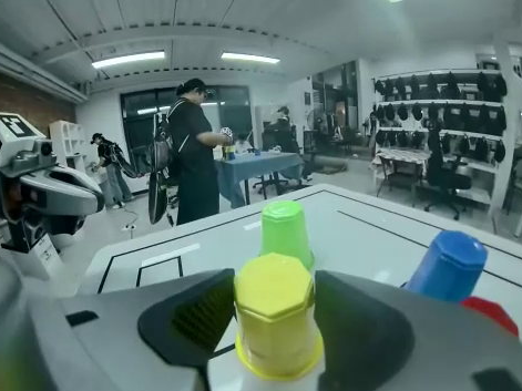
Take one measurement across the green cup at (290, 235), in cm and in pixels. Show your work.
True size ≈ 5.0 cm
Edge pixels: (262, 235), (307, 235)
Apparent size = 307 - 262 = 45 px
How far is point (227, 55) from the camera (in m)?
2.50
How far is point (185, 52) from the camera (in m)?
2.57
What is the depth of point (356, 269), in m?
0.18
